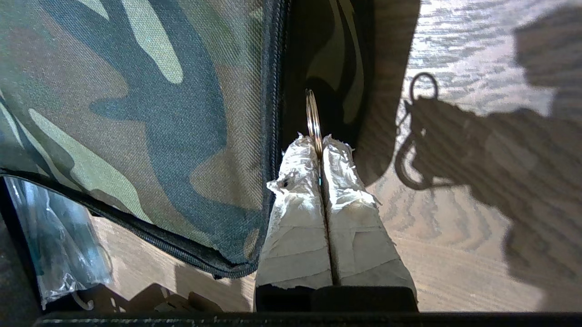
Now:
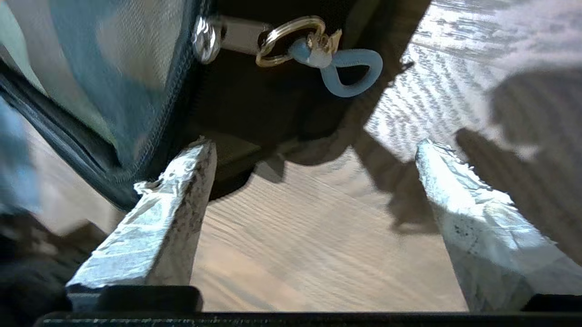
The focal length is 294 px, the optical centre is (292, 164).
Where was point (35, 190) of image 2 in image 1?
[105, 265]
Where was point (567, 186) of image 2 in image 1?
[547, 186]
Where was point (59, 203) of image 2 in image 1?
[126, 272]
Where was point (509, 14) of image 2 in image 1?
[460, 64]
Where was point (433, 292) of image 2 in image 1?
[465, 292]
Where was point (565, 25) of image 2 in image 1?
[505, 65]
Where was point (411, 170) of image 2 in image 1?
hidden
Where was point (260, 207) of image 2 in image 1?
hidden
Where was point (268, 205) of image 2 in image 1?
hidden
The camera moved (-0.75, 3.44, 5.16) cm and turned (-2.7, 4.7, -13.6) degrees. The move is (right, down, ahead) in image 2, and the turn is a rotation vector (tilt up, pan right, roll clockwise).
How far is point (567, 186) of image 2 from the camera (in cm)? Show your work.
Match in image 1: (547, 186)
Lens distortion: small
Corrected for the turn = (547, 186) rotated by (2.7, -4.7, 13.6) degrees = (497, 224)
Parallax in x = 497 - 567 = -70 px
Pixels from centre = 497 - 292 = 205 px
Depth = (focal length * move right - pixels from centre * move ahead) / parallax = (294 * (-0.75) - 205 * 5.16) / (-70) = (-220.5 - 1057.8) / (-70) = -1278.3 / (-70) = 18.3 cm
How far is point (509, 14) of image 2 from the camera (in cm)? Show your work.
Match in image 1: (460, 64)
Lens distortion: small
Corrected for the turn = (460, 64) rotated by (2.7, -4.7, 13.6) degrees = (451, 92)
Parallax in y = 92 - 14 = 78 px
Pixels from centre = 92 - 164 = -72 px
Depth = (focal length * move down - pixels from centre * move ahead) / parallax = (294 * 3.44 - (-72) * 5.16) / 78 = (1011.36 - (-371.52)) / 78 = 1382.88 / 78 = 17.7 cm
